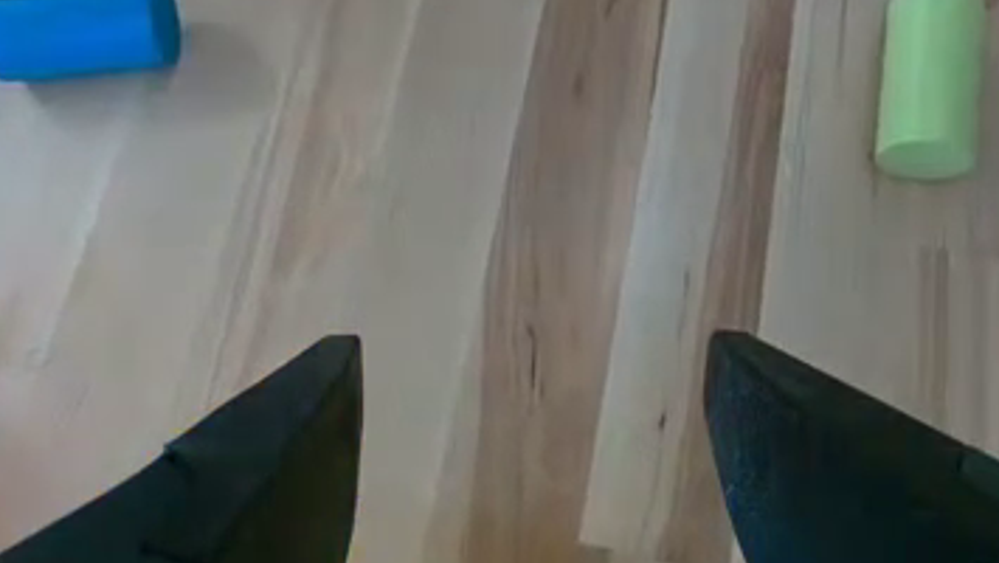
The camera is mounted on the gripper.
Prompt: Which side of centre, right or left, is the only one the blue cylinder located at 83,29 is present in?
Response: Left

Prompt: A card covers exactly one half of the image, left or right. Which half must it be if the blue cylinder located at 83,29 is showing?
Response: Right

